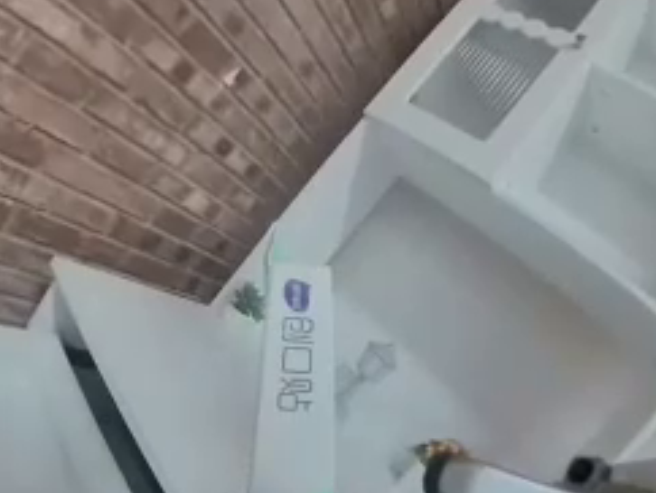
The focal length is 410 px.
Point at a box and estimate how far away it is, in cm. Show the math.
Position in the image: (291, 396)
Edge pixels: (257, 437), (335, 440)
Span in the image = sqrt((335 - 257)**2 + (440 - 437)**2) = 78 px
True span ~ 2.0 cm
Distance = focal length * true span / span in the image = 410 * 2.0 / 78 = 10.5 cm
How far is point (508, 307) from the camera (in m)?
0.817
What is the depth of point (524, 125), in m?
0.585
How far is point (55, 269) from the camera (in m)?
0.534
